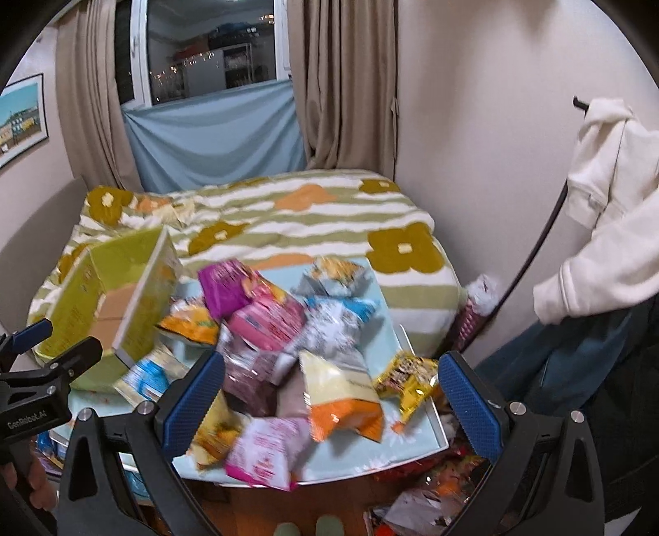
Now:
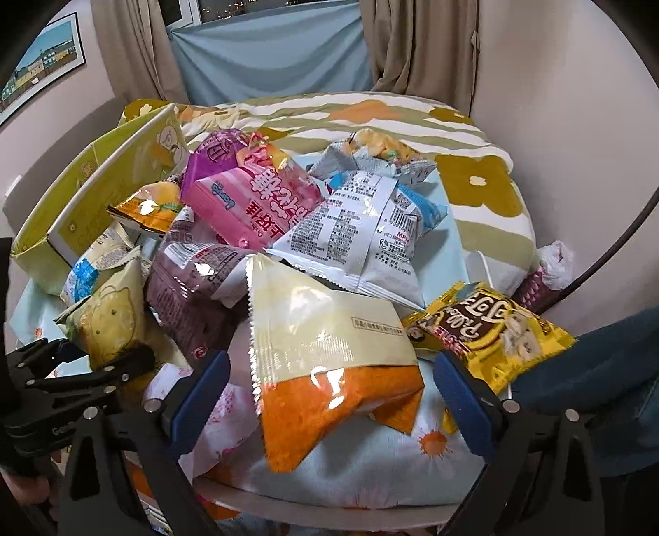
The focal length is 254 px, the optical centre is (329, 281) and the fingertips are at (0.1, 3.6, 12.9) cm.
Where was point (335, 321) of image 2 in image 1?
[340, 381]
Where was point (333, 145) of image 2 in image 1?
[304, 273]
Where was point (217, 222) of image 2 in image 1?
[251, 338]
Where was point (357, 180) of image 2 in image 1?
[323, 313]
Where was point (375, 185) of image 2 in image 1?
[332, 315]
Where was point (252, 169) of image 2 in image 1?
[267, 304]
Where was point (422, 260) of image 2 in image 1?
[366, 341]
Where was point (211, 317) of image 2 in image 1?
[267, 391]
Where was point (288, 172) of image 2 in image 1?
[287, 302]
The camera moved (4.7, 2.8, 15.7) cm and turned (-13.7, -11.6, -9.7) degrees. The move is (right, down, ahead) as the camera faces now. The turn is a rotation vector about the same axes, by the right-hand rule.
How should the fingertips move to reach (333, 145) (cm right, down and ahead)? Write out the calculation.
Same point in image 1: (304, 273)
Lens distortion: too large to triangulate
Estimated depth ≈ 21.4 cm
Right of the camera ≈ 0.3 cm
Down from the camera ≈ -12.7 cm
From the fingertips = (right, down, depth) − fingertips = (0.3, -12.7, 21.4) − (0.1, 3.6, 12.9) = (0.2, -16.3, 8.5) cm
Would closing now pinch that exact spot? no
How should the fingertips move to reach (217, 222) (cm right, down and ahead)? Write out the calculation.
Same point in image 1: (251, 338)
Lens distortion: small
Corrected for the turn = (251, 338) rotated by (13.7, 11.6, 9.7) degrees = (303, 267)
Parallax in x = 303 − 217 = 86 px
Pixels from centre = 303 − 329 = -26 px
Depth = (focal length × move right − pixels from centre × move ahead) / parallax = (254 × 4.7 − (-26) × 15.7) / 86 = (1193.8 − (-408.2)) / 86 = 1602 / 86 = 18.6 cm
Right of the camera ≈ -9.0 cm
Down from the camera ≈ -4.7 cm
From the fingertips = (right, down, depth) − fingertips = (-9.0, -4.7, 18.6) − (0.1, 3.6, 12.9) = (-9.1, -8.3, 5.7) cm
Would closing now pinch that exact spot? no
